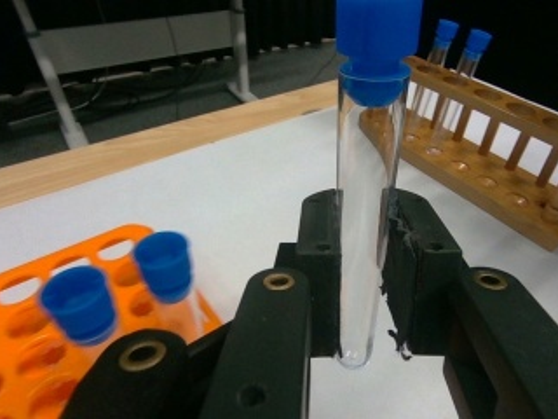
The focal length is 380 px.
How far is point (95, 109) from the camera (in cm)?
166.8
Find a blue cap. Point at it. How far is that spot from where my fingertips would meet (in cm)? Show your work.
Where the fingertips would meet: at (358, 235), depth ~ 11.4 cm
Blue cap: at (75, 299), depth ~ 9.9 cm
Forward = object depth - fingertip depth = 9.9 - 11.4 = -1.5 cm
Right of the fingertips ~ -7.6 cm
Down from the fingertips ~ 1.6 cm
Straight-line distance = sqrt(forward**2 + right**2 + down**2) = sqrt((-1.5)**2 + (-7.6)**2 + 1.6**2) = 7.9 cm
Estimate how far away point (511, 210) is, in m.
0.307
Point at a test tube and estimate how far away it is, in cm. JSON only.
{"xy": [478, 39], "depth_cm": 29.7}
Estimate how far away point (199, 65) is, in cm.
211.6
